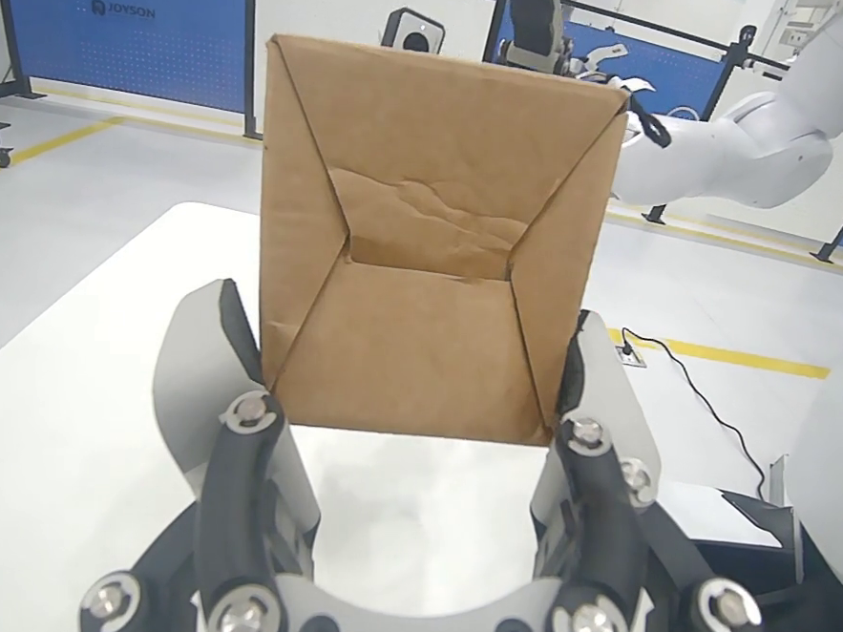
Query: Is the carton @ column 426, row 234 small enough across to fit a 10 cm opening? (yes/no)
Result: Yes.
